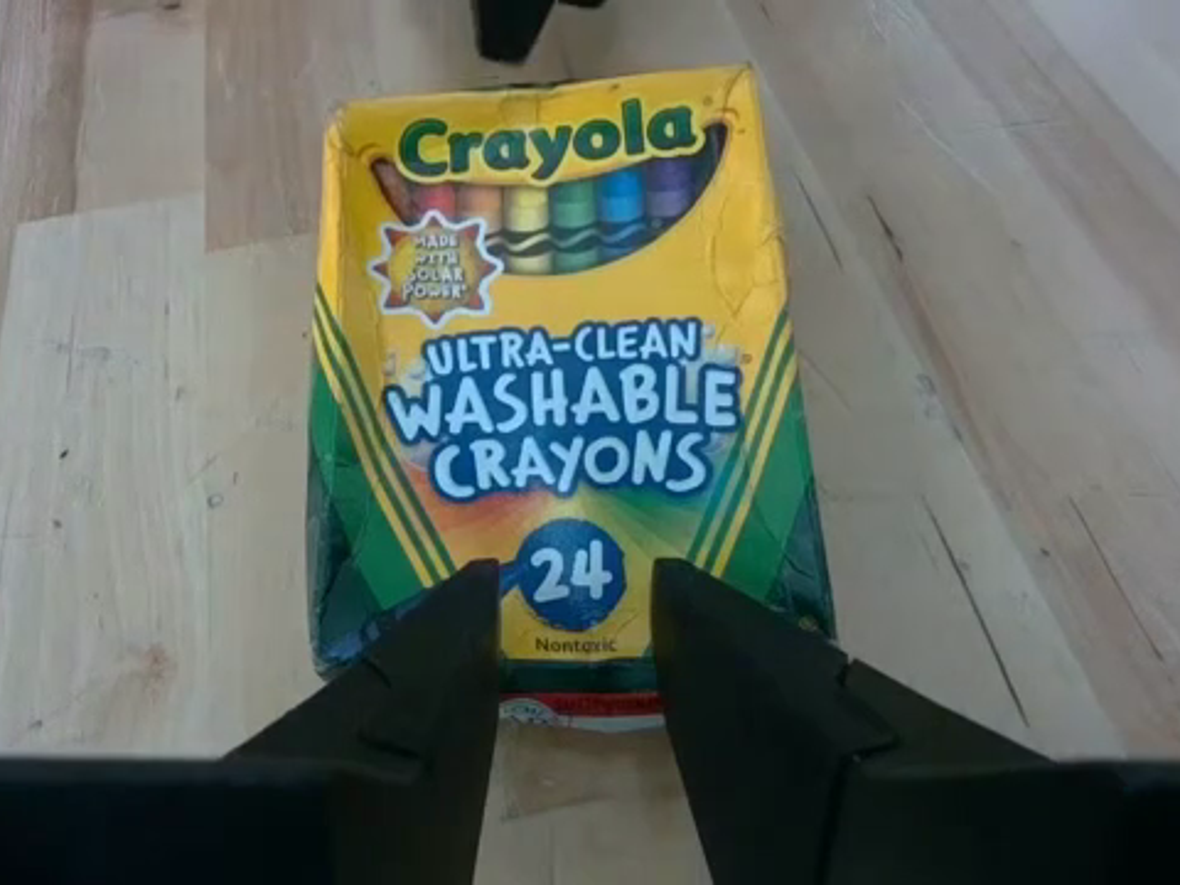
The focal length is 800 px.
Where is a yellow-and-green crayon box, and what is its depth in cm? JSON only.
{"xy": [556, 419], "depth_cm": 12.1}
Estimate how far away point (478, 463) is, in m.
0.119
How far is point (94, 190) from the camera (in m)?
0.185
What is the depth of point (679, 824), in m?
0.115
